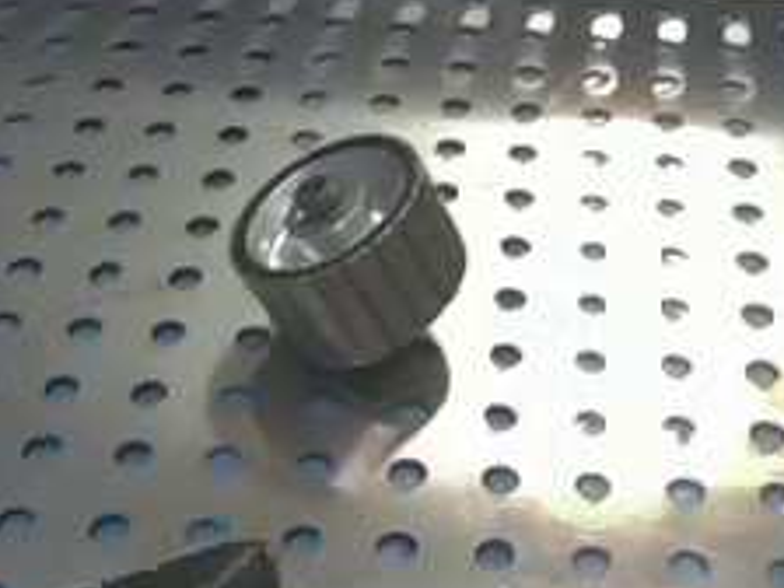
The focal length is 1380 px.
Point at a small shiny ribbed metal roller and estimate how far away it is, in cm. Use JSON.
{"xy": [348, 246], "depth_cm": 21.7}
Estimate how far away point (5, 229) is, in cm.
25.8
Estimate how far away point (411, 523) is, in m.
0.213
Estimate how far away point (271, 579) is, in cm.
10.4
